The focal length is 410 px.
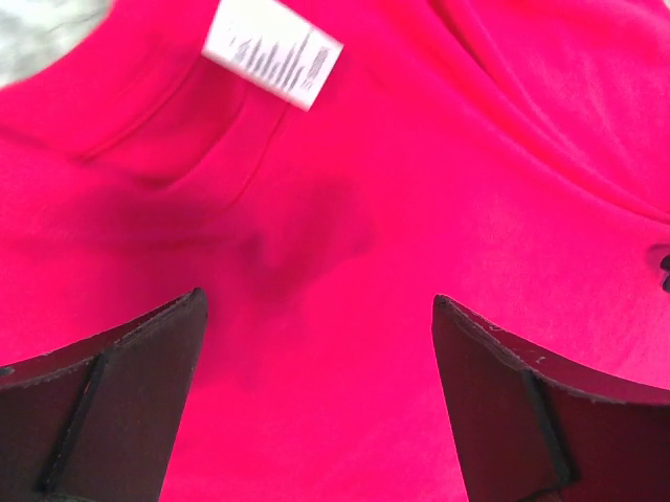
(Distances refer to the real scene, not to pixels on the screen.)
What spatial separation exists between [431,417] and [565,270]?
5.71 inches

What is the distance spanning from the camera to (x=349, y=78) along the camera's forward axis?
180 mm

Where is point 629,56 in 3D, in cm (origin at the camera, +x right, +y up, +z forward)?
(19.7, 13.1, 27.0)

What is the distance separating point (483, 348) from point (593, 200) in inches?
8.96

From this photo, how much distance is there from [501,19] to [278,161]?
0.469ft

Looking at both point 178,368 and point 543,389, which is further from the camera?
point 178,368

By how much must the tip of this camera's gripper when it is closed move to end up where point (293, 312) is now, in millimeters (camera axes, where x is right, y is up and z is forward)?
(-13, -10, 48)

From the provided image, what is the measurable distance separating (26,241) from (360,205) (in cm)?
13.6

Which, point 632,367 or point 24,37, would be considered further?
point 632,367

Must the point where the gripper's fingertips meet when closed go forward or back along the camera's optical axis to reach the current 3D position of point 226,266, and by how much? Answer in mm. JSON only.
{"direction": "forward", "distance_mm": 26}

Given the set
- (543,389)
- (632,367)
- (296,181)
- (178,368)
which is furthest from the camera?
(632,367)

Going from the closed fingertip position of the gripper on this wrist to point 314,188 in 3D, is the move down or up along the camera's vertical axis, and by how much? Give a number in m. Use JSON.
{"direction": "up", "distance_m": 0.047}

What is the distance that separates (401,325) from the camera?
0.761 ft

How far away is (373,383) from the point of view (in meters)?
0.232

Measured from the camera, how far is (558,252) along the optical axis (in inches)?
11.29

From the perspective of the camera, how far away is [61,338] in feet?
0.496

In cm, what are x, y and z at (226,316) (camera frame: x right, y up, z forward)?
(-4.7, -2.8, 18.1)

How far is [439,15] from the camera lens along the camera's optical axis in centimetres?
19.0

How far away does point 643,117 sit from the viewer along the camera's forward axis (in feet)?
0.971

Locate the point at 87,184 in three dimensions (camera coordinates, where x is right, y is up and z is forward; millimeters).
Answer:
(-86, 24, 143)

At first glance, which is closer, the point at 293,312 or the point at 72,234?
the point at 72,234

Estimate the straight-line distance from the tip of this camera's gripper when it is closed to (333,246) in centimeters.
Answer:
5.3

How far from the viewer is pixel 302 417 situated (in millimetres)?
215

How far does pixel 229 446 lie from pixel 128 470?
4.47 inches

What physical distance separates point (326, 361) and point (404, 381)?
5.8 centimetres

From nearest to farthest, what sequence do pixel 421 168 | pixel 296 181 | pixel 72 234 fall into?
pixel 72 234
pixel 296 181
pixel 421 168

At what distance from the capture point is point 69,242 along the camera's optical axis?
0.474 ft
